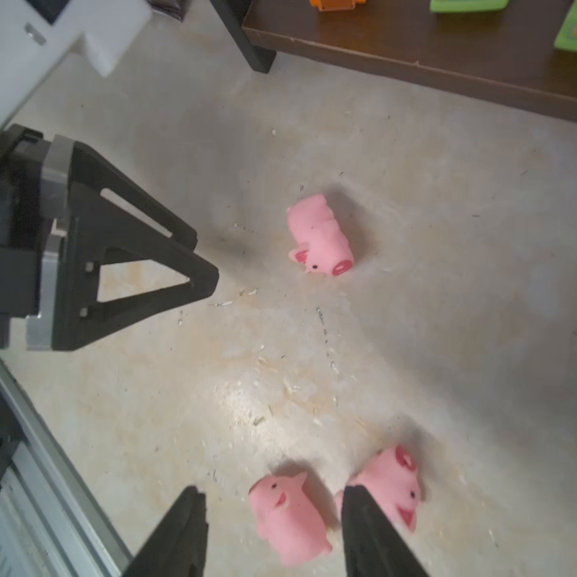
I need the approach-axis distance from the fingertips to the pink pig at (289,523).
a. 7.5 centimeters
b. 13.9 centimeters
c. 4.0 centimeters
c

in gripper-cam coordinates, is the pink pig at (289,523) an up move or a down move?
a. up
b. down
b

